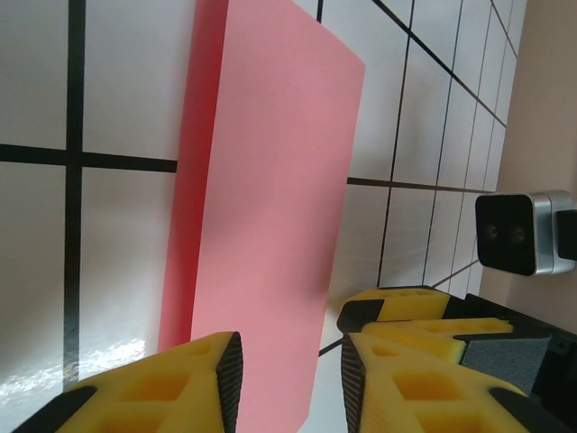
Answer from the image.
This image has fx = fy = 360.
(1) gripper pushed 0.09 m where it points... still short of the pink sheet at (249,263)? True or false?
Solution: false
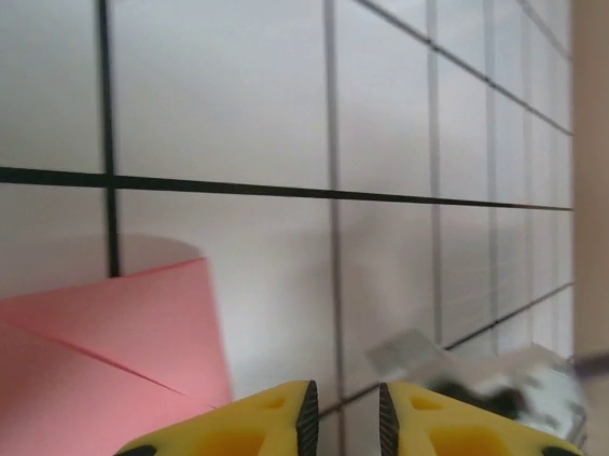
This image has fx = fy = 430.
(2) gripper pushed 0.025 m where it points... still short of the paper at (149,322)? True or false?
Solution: true
